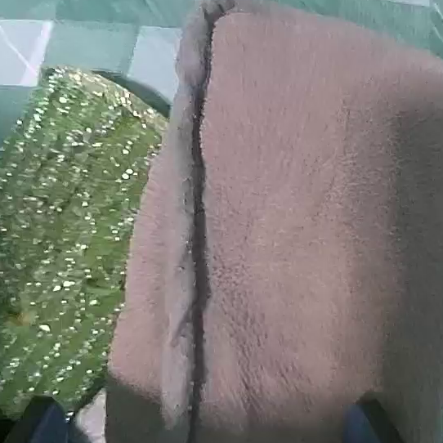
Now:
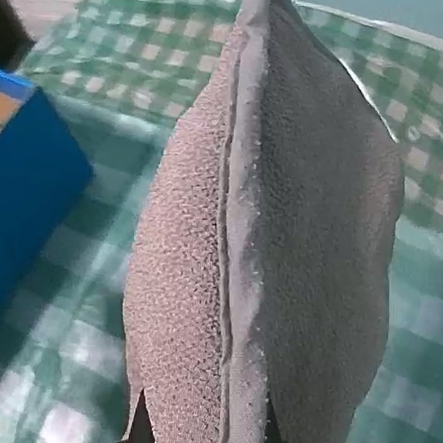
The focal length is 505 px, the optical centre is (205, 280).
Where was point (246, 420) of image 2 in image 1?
moved
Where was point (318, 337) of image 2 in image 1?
moved
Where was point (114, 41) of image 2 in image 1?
out of view
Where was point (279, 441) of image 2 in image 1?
on the gripper
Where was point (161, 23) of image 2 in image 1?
out of view
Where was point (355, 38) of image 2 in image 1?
out of view
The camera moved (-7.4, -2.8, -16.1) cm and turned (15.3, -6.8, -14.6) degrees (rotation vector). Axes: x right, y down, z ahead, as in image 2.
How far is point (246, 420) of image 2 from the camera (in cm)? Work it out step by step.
Same point in image 1: it moved, so can't triangulate
Depth ≈ 9.0 cm
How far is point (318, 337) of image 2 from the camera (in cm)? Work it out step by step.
Same point in image 1: it moved, so can't triangulate
Depth ≈ 12.7 cm
